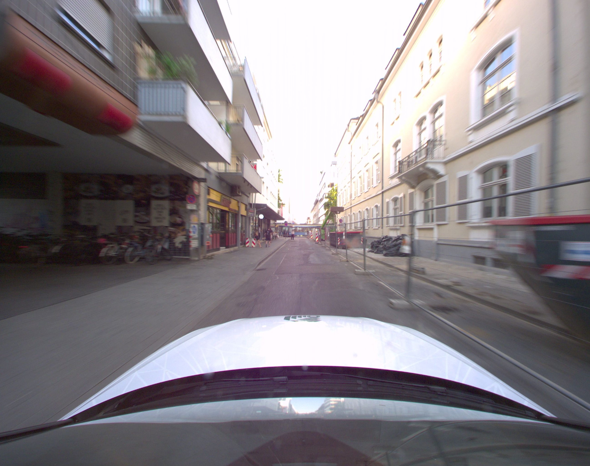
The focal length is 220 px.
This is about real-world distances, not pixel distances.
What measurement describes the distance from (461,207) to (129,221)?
49.4ft

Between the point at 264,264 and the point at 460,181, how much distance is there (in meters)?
9.57

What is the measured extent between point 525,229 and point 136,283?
7974 mm

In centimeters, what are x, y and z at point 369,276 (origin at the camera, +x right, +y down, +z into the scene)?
(242, 152, 763)

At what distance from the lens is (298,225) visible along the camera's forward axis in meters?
54.7

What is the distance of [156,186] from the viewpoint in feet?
34.4

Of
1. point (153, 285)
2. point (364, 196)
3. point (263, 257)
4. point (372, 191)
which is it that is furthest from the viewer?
point (364, 196)

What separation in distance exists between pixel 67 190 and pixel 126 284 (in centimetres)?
876

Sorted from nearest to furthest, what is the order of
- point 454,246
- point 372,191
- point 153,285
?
point 153,285 < point 454,246 < point 372,191

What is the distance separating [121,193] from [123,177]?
0.72m

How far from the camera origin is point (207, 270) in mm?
8302

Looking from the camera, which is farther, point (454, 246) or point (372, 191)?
point (372, 191)

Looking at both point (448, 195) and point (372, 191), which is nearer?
point (448, 195)

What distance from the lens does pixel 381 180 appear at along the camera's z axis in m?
19.2

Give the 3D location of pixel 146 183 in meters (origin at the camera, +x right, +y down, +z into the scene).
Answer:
(-7.24, -2.28, 10.49)

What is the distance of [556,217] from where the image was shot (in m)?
3.74

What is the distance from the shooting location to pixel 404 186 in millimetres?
14774

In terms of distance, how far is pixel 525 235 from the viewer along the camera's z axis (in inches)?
108

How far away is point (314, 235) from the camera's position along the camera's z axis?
3432 cm

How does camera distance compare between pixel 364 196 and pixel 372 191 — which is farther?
pixel 364 196

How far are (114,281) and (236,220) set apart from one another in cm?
1106

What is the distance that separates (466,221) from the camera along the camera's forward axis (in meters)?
9.28

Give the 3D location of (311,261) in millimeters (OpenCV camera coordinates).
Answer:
(640, 1487, 11099)
